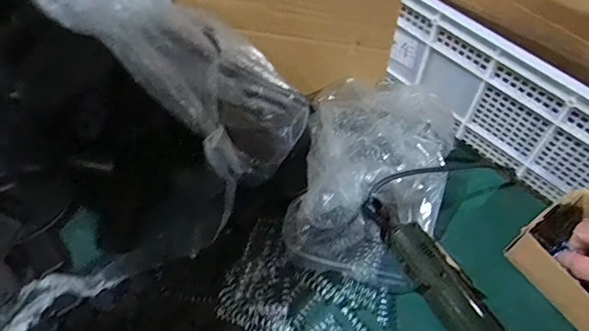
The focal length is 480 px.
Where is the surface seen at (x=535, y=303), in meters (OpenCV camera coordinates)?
(0.245, 0.140, 0.487)

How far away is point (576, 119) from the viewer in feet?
2.86

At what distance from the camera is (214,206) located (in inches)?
20.28

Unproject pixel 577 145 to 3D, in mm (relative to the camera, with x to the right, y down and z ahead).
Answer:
(531, -38, 900)

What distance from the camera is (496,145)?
103.5 cm

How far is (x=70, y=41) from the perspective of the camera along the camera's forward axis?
475 mm

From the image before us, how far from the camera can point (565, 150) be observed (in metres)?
0.93

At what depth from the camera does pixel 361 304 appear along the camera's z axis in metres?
0.48

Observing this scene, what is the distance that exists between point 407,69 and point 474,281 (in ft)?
2.31

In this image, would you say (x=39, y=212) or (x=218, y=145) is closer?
(x=218, y=145)

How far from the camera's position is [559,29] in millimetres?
776

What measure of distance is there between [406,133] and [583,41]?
0.44 meters

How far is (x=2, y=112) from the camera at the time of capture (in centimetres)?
48.3

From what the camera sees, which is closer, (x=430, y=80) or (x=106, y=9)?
(x=106, y=9)

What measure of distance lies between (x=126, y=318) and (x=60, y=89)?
0.24 m

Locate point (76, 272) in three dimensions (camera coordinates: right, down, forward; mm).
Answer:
(-222, 109, 489)

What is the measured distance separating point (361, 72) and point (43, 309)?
40.6cm

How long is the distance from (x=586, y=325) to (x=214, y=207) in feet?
1.24

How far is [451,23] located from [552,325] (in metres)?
0.65

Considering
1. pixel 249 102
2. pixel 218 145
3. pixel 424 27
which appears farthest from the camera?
pixel 424 27

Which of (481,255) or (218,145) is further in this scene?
(481,255)

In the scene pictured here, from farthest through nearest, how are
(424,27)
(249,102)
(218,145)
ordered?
(424,27), (249,102), (218,145)

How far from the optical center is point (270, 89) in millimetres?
500
